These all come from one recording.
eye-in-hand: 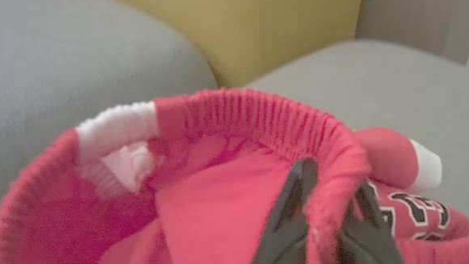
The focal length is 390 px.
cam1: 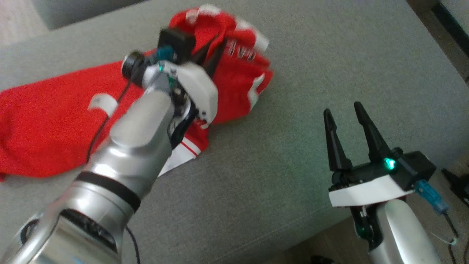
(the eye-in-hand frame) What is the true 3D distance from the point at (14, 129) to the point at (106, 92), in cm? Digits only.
10.7
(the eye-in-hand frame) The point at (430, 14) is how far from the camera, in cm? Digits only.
65.4
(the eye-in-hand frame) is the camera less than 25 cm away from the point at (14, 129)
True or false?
false
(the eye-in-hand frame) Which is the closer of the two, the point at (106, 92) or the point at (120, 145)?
point at (120, 145)
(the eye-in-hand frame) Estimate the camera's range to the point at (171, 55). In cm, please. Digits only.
62.8
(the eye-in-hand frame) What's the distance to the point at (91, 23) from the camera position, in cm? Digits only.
66.5
